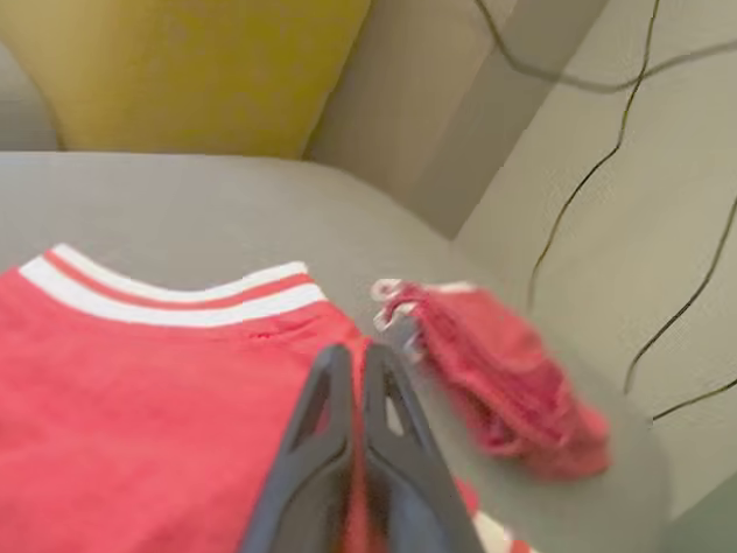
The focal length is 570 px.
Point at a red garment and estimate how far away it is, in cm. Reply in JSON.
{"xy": [533, 424], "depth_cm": 30.6}
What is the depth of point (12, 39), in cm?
61.4
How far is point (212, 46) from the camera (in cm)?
57.3
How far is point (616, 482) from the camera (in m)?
0.397
